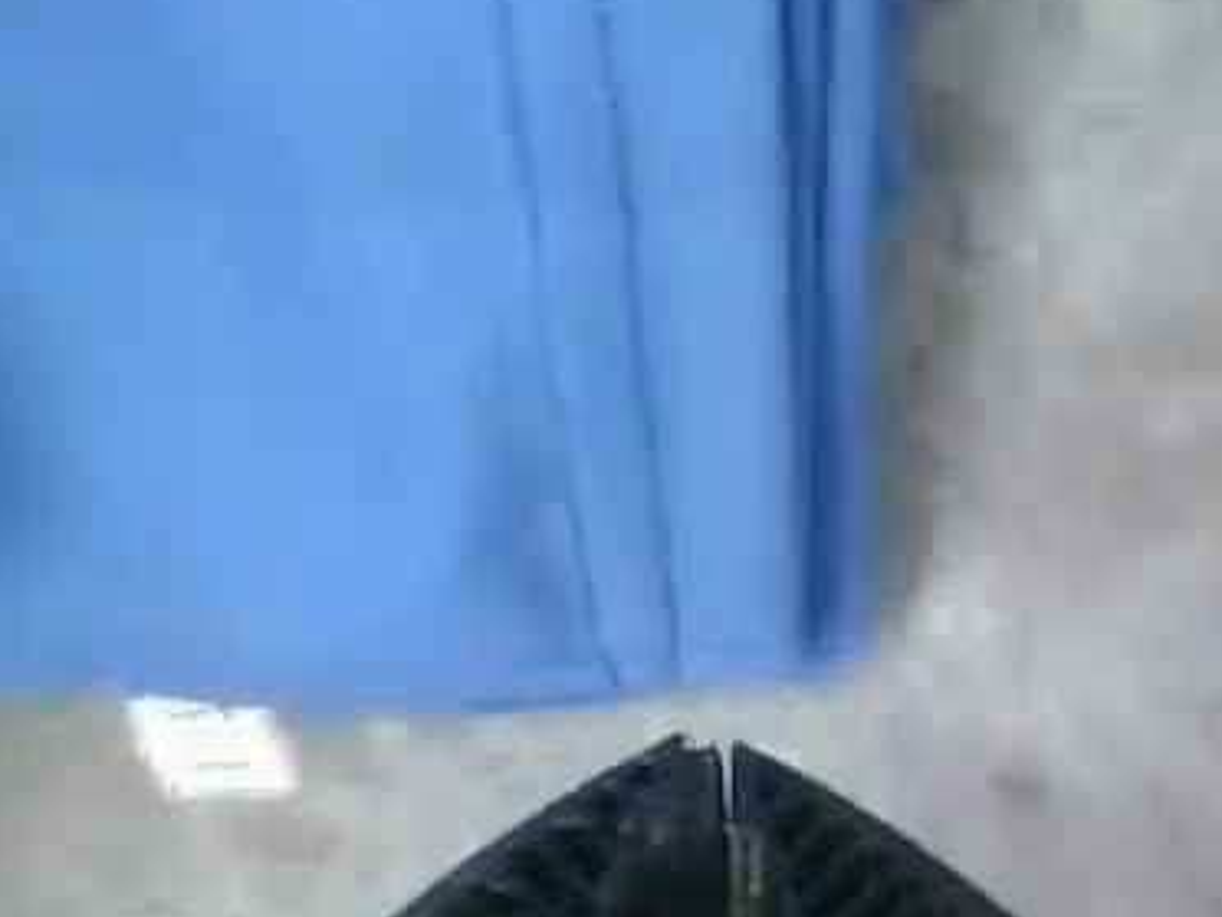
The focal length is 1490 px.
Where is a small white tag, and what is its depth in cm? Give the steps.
Pixel: (205, 754)
Opposite edges: (136, 747), (290, 747)
Span in the image = 290 - 136 = 154 px
Physical span ≈ 1.8 cm
Depth = focal length × physical span / span in the image = 1490 × 1.8 / 154 = 17.4 cm
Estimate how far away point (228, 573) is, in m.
0.151
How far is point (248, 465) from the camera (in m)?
0.147
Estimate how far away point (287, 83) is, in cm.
12.8
